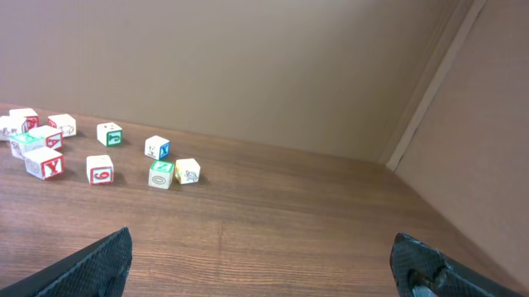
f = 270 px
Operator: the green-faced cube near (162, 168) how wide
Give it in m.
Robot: roughly 0.034 meters
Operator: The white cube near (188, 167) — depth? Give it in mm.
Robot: 428 millimeters or so.
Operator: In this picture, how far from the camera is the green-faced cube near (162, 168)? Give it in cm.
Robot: 40.3 centimeters.
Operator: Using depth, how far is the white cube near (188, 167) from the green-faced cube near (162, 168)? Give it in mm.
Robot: Around 40 millimeters, point to point.
